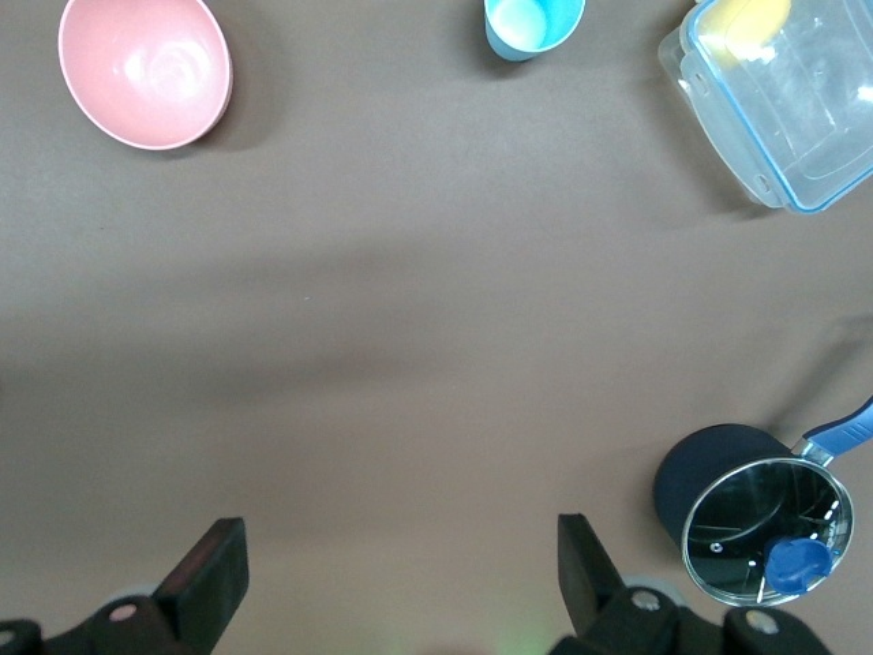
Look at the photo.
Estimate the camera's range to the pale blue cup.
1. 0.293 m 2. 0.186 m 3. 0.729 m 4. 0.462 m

4. 0.462 m

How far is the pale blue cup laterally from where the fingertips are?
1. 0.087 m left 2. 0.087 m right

2. 0.087 m right

